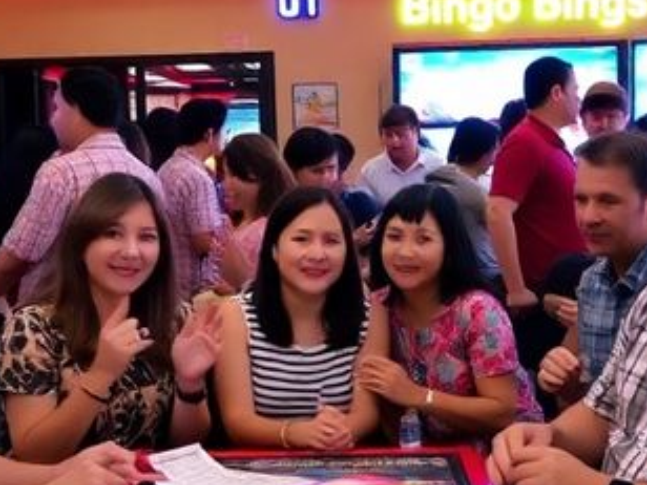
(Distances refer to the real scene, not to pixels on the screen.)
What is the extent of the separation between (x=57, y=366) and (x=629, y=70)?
5824 millimetres

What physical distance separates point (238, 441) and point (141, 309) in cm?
38

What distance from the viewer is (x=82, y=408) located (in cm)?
267

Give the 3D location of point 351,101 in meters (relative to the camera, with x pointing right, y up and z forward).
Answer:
(0.18, 0.92, 8.42)

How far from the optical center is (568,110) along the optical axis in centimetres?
499

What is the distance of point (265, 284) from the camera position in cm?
311

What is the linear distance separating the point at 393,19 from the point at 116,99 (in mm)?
3926

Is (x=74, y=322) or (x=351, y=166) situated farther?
(x=351, y=166)

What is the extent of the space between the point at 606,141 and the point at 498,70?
4.76 m

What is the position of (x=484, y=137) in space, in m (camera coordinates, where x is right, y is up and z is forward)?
(0.72, 0.48, 5.88)

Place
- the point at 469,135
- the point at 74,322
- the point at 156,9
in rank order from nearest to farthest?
the point at 74,322
the point at 469,135
the point at 156,9

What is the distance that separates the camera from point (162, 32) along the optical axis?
8.33m

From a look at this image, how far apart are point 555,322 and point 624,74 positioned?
13.3ft

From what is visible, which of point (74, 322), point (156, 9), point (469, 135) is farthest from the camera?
point (156, 9)

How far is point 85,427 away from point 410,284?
0.89 meters

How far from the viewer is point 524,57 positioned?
26.2ft

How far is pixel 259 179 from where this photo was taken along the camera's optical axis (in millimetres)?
4722

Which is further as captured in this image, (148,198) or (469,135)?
(469,135)

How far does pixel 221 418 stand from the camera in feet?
9.98

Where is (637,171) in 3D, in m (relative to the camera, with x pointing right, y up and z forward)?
(0.79, 0.18, 3.28)

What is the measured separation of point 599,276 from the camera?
133 inches

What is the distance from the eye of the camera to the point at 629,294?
10.8ft
